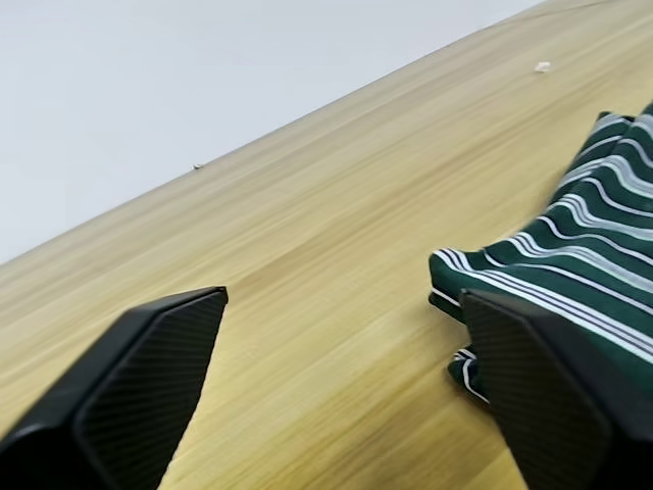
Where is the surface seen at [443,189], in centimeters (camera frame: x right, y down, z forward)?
(10.1, -6.9, 28.0)

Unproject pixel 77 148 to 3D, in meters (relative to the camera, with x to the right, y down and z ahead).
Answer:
(-0.387, -0.179, 0.469)

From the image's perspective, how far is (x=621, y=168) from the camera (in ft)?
0.62

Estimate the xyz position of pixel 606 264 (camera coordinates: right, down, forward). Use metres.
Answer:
(0.139, -0.001, 0.156)

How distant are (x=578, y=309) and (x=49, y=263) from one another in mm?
600

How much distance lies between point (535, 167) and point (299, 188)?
9.48 inches

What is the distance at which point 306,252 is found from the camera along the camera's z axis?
0.882 feet

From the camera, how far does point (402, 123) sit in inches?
17.08

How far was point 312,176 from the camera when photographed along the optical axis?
0.39 m

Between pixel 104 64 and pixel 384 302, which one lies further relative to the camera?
pixel 104 64

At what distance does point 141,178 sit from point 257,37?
11.88 inches

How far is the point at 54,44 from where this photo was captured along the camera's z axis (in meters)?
0.41

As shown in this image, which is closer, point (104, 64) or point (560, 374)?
point (560, 374)

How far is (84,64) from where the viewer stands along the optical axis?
42.9 centimetres

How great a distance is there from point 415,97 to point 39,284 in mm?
608

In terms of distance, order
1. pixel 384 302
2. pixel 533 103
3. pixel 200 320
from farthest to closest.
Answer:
pixel 533 103
pixel 384 302
pixel 200 320

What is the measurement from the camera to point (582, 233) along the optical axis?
6.93 inches

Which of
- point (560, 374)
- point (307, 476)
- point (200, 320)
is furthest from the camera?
point (307, 476)

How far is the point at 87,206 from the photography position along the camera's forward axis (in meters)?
0.51

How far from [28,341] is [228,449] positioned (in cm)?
28.2

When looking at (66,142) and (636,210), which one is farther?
(66,142)

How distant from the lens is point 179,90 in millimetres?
492

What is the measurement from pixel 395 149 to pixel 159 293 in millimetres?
302
